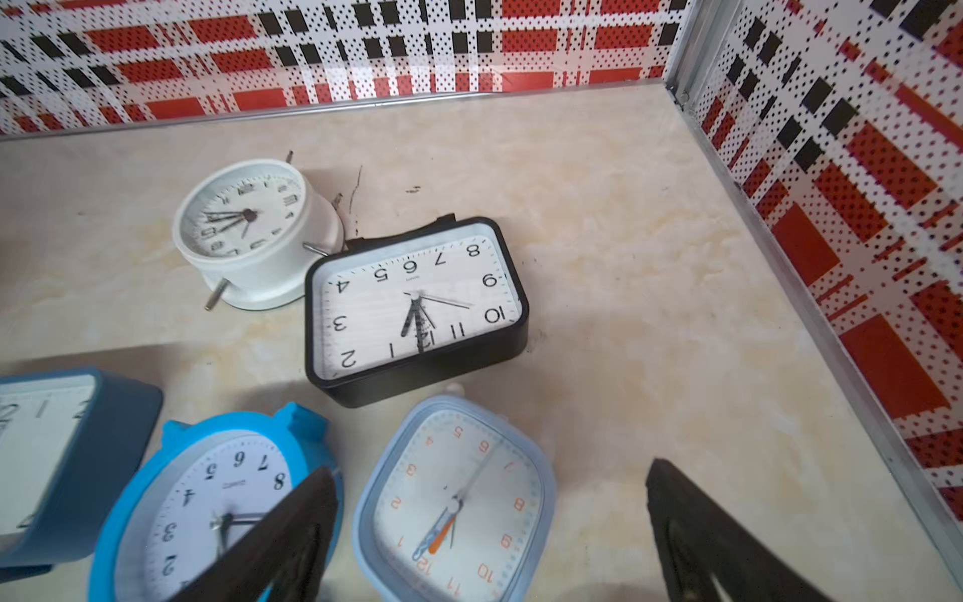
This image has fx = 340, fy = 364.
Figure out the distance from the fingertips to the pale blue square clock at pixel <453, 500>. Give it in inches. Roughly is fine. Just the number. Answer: 4
